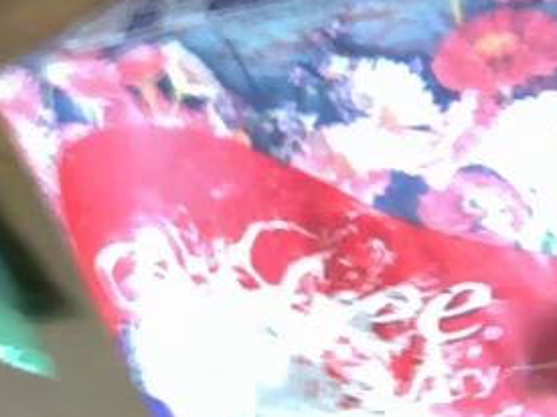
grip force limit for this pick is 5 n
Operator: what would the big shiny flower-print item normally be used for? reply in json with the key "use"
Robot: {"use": "packaging that holds and protects a product"}
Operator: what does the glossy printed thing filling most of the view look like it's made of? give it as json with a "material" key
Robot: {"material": "shiny plastic film"}
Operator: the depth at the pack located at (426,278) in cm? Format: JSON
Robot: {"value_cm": 9.9}
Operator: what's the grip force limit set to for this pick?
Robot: the grip force limit is 5 n.
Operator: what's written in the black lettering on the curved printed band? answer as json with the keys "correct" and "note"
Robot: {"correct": false, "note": "the lettering on the band is white, not black, and glare makes it hard to read in full"}
